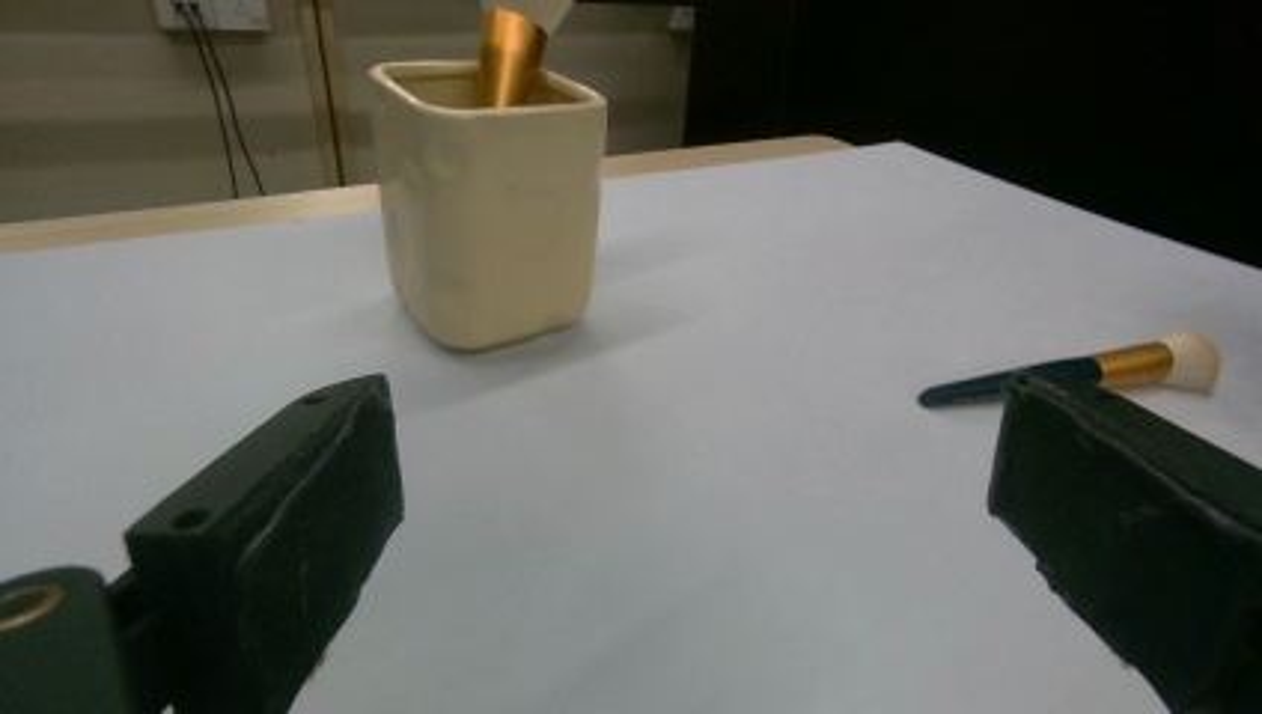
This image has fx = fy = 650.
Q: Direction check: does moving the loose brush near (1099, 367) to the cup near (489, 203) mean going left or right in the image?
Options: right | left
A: left
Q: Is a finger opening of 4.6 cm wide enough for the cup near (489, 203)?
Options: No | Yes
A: No
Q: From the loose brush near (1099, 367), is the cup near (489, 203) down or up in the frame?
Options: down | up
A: up
